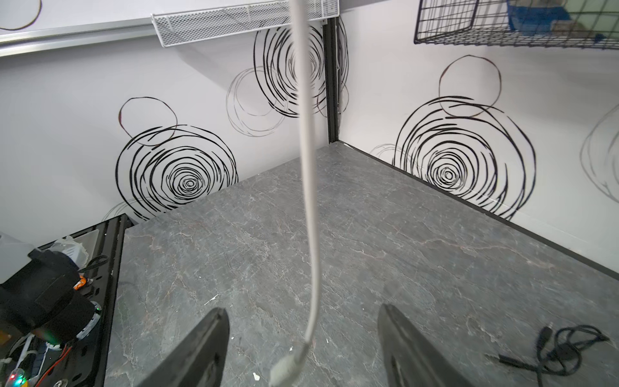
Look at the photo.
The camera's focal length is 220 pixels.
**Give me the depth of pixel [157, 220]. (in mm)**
576

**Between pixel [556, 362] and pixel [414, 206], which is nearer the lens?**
pixel [556, 362]

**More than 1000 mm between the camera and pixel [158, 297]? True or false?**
False

